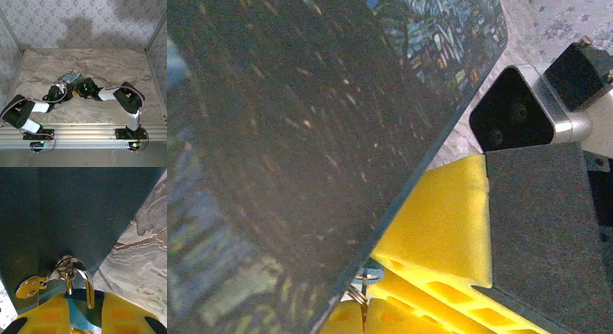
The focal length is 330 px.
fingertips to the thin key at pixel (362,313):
0.013 m
